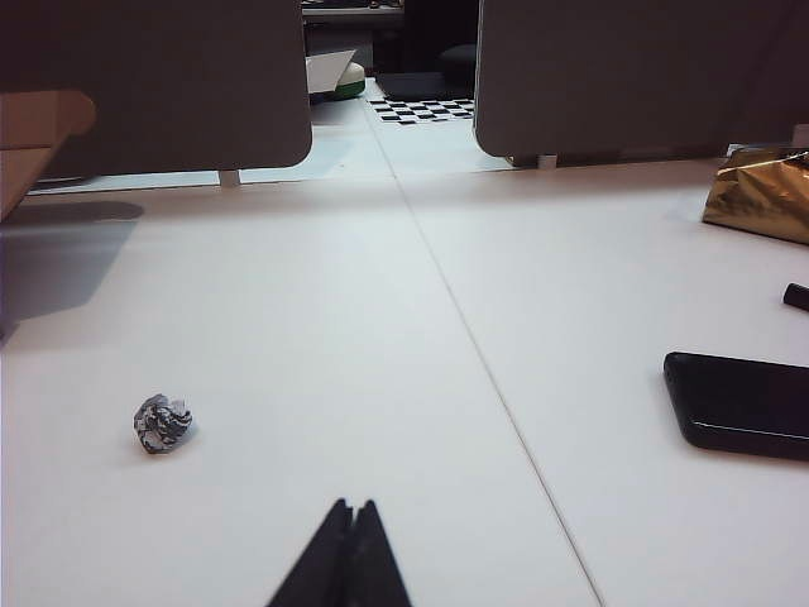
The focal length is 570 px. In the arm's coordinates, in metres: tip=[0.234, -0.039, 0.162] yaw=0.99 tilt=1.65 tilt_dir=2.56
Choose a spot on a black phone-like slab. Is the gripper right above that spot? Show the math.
Black phone-like slab: pixel (740, 402)
Spot straight below the gripper: below the picture
Error right in the picture ~ 0.193 m
Error up in the picture ~ 0.205 m
Picture right, in the arm's axes = (cos(yaw), sin(yaw)) = (cos(0.99), sin(0.99)) = (0.549, 0.836)
Picture up, in the arm's axes = (-sin(yaw), cos(yaw)) = (-0.836, 0.549)
Move = error right * picture right + error up * picture up = 0.193 * (0.549, 0.836) + 0.205 * (-0.836, 0.549) = (-0.065, 0.274) m
Target = tip + move = (0.234, -0.039) + (-0.065, 0.274) = (0.169, 0.235) m
Length of the move = sqrt((-0.065)**2 + 0.274**2) = 0.282 m
Lined up (within 0.02 m)? 0.282 >= 0.02, so no
